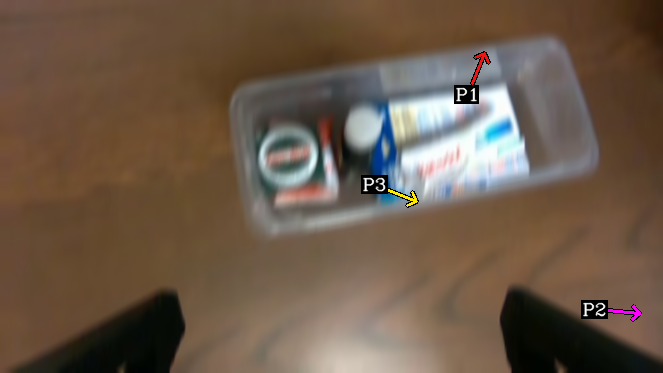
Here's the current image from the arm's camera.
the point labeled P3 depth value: 35.4 centimetres
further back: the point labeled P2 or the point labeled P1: the point labeled P2
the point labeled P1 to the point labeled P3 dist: 15.8 centimetres
